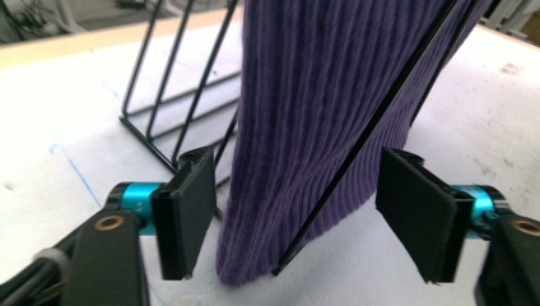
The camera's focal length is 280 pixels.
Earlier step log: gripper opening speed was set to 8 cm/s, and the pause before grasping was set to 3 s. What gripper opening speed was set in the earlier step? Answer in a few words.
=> 8 cm/s
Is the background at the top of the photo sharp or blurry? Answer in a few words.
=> It's somewhat blurry.
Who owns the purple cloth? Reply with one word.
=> Unknown
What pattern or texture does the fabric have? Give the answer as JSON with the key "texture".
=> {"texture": "ribbed"}
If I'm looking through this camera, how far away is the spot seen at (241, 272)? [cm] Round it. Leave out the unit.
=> 13
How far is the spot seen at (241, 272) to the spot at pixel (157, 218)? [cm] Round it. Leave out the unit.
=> 7
